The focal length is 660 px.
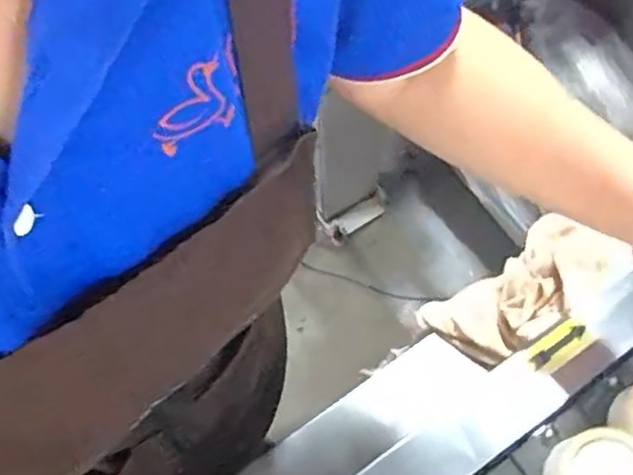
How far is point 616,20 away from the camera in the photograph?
1.624 meters

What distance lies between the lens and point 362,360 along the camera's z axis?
1508mm

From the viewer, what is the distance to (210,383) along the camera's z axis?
18.44 inches

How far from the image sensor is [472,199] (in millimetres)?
1577

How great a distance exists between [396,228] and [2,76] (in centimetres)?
144.7

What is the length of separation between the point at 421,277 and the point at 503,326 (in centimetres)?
81.9

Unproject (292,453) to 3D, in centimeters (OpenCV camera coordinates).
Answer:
(-2.6, 23.4, 69.3)

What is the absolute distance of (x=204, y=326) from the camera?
0.326 metres

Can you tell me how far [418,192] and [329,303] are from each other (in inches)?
13.84

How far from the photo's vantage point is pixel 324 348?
1.516 meters

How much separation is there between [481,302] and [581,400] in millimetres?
308

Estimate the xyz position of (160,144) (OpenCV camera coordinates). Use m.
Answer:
(-0.053, -0.030, 0.237)

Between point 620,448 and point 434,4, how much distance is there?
0.290m

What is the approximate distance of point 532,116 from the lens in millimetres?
402

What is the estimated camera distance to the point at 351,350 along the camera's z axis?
151.9 cm

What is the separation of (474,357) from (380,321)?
81.3cm

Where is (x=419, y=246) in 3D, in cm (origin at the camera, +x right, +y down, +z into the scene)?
(25.1, 2.8, 158.7)

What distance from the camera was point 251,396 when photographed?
60.8cm
